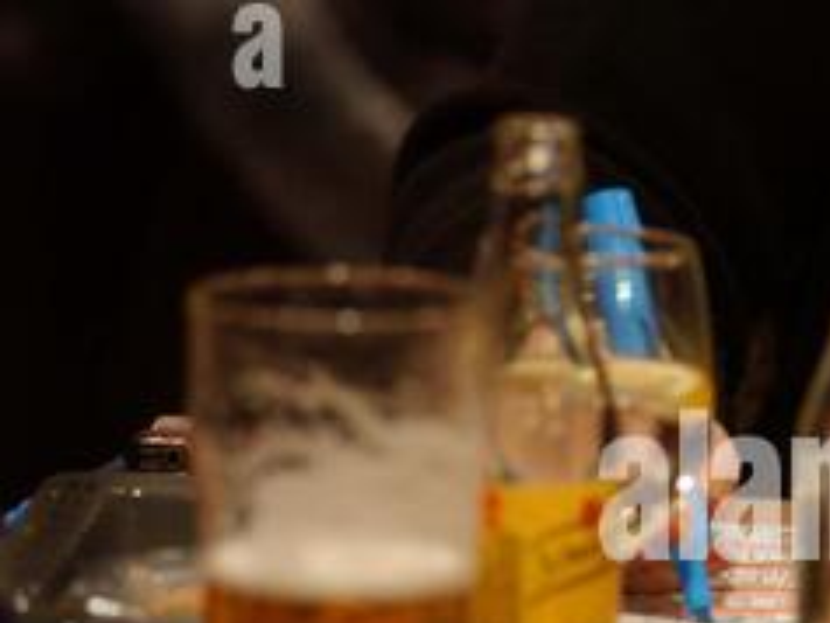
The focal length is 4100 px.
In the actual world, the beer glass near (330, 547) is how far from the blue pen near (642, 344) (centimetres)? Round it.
21 cm
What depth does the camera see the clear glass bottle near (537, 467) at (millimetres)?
1109 mm
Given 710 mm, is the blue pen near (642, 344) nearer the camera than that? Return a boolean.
false
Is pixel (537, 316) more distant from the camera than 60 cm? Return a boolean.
true
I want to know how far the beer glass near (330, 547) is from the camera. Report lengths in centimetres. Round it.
104 cm
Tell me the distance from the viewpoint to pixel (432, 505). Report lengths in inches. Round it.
41 in
